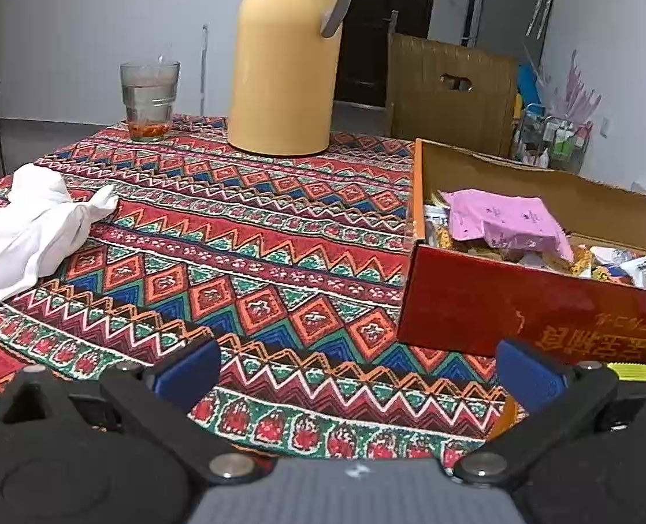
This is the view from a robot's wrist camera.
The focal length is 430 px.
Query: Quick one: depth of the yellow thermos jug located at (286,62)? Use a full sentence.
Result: Relative to the camera, the yellow thermos jug located at (286,62) sits at a depth of 0.468 m.
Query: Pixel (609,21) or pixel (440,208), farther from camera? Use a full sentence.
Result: Between pixel (609,21) and pixel (440,208), the greater distance from the camera belongs to pixel (609,21).
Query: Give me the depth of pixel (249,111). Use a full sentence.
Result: In camera coordinates, pixel (249,111) has a depth of 0.504 m.
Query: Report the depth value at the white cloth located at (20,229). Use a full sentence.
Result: The depth of the white cloth located at (20,229) is 0.263 m.
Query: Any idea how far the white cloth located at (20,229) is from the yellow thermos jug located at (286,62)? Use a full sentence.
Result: The direct distance between the white cloth located at (20,229) and the yellow thermos jug located at (286,62) works out to 0.346 m.
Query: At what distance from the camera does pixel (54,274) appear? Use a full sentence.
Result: Relative to the camera, pixel (54,274) sits at a depth of 0.270 m.
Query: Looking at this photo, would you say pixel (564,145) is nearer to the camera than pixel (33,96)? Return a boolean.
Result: True
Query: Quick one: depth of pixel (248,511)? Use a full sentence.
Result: The camera is separated from pixel (248,511) by 0.052 m.
